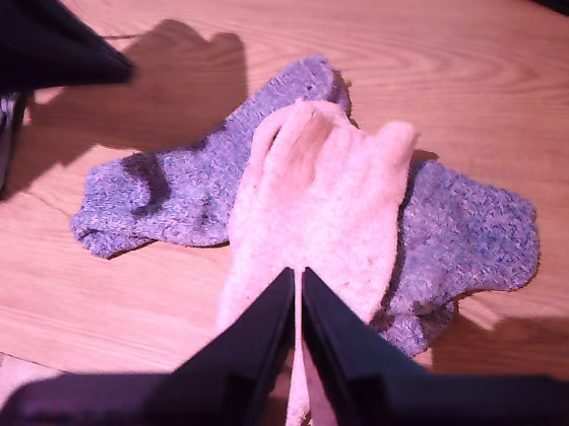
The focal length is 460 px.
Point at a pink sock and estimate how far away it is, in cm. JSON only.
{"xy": [319, 194], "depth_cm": 28.5}
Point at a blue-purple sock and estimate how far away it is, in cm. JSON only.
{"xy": [163, 194], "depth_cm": 34.4}
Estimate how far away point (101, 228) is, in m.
0.32
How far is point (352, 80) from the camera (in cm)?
37.6
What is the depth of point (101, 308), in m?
0.32
